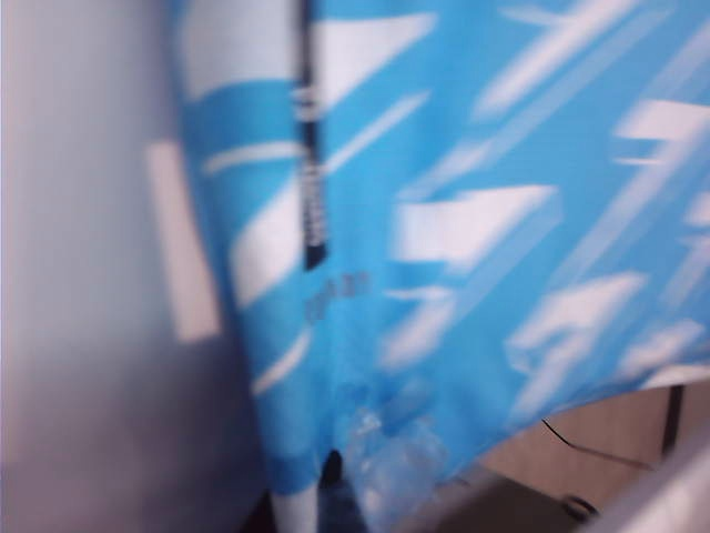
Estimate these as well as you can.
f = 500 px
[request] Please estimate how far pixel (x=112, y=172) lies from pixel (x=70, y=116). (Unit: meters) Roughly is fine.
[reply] 0.01 m
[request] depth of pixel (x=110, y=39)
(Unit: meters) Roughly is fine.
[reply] 0.09 m
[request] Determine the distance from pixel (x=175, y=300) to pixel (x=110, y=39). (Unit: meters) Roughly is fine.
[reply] 0.05 m
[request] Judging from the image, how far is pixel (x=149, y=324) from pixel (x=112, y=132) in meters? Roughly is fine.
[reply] 0.04 m
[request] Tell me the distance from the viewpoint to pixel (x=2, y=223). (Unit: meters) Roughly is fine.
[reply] 0.08 m
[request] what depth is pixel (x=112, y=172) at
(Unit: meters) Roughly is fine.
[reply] 0.09 m
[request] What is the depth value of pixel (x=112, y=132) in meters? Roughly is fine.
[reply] 0.09 m
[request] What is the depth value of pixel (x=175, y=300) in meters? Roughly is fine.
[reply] 0.10 m
